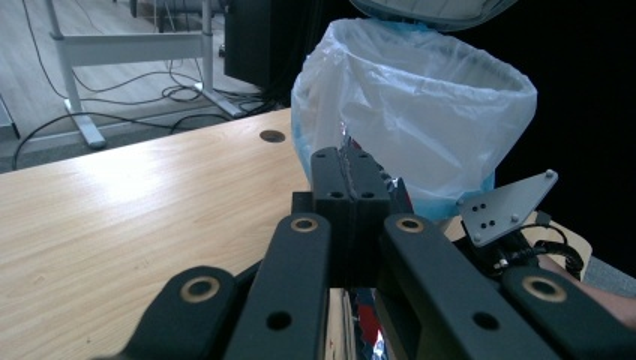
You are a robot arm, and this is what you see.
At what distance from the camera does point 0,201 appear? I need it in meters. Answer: It's 0.38 meters away.
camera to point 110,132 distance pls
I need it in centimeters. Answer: It's roughly 163 centimeters from the lens.
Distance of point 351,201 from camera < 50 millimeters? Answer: No
